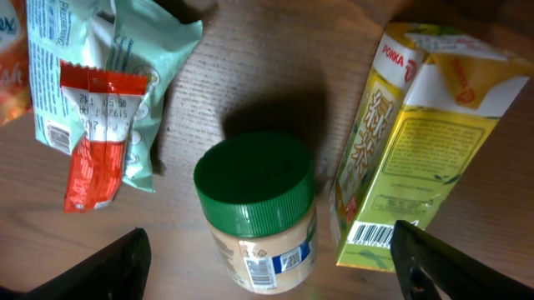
The green lid width?
(A) 58 millimeters (B) 91 millimeters
Answer: A
How far from the juice box at pixel (444, 86) is the green lid at pixel (253, 176)?
(A) 90 millimeters (B) 139 millimeters
Answer: A
